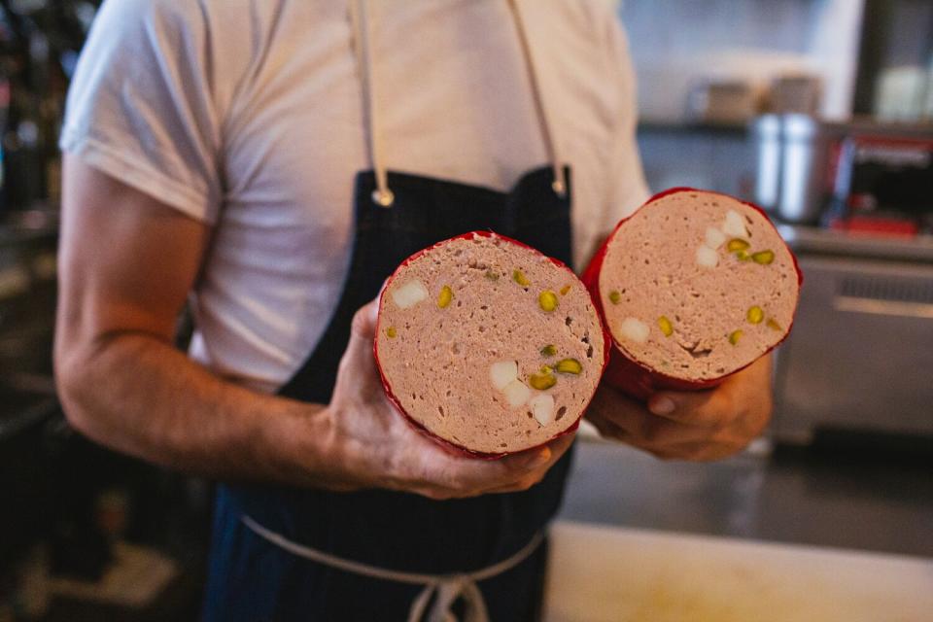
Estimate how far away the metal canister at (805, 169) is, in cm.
199.2
